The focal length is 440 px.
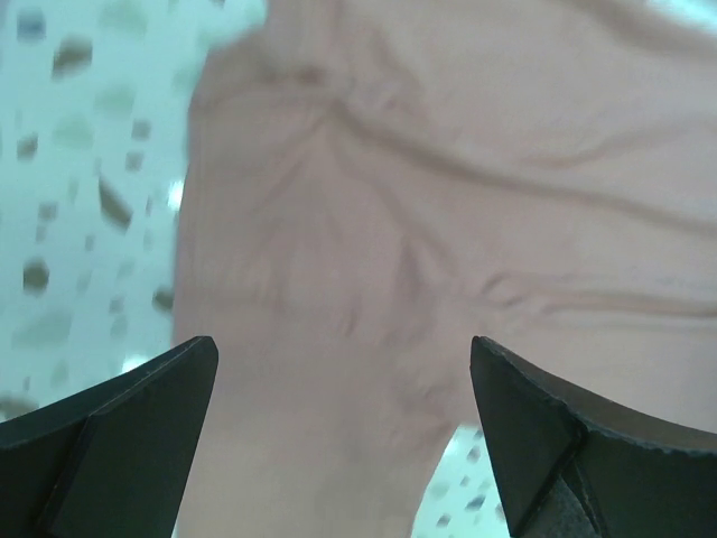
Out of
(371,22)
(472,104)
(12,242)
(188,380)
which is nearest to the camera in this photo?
(188,380)

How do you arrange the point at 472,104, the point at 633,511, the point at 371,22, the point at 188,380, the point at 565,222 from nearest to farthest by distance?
1. the point at 633,511
2. the point at 188,380
3. the point at 371,22
4. the point at 472,104
5. the point at 565,222

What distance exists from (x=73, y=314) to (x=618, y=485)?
0.291 m

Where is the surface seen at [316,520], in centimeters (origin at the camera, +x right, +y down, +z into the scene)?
(-3.5, 17.5, 30.7)

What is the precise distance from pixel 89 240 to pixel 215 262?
0.243 feet

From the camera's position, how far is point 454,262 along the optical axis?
318 millimetres

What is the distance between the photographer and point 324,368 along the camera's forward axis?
11.82 inches

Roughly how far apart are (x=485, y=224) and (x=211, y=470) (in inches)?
10.05

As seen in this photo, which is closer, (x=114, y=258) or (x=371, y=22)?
(x=114, y=258)

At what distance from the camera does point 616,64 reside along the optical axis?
0.341 meters

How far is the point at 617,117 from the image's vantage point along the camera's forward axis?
344 millimetres

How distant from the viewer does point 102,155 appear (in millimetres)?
259

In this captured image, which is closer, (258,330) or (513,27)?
(258,330)

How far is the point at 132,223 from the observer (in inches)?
10.45

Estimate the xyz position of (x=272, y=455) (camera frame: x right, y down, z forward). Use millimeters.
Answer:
(-63, 124, 296)

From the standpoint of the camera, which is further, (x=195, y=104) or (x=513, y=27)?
(x=513, y=27)

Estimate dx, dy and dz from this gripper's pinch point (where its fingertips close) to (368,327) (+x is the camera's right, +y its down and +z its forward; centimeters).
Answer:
(1.0, 1.4, 15.7)

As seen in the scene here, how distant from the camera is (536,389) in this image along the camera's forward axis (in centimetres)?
9.6

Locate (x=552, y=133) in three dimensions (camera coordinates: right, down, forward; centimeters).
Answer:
(14.3, -10.6, 33.1)

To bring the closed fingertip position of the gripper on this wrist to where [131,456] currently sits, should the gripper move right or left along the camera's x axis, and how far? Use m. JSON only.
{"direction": "left", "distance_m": 0.042}

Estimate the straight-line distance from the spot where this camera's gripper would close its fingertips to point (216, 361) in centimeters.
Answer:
4.4

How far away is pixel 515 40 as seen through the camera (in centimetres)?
31.8

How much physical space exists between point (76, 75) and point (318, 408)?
0.255 meters

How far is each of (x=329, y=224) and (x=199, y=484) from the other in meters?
0.192

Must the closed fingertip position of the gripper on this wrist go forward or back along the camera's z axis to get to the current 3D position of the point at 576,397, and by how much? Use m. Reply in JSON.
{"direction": "back", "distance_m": 0.057}

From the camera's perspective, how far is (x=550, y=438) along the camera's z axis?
87 millimetres

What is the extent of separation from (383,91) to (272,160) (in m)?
0.090
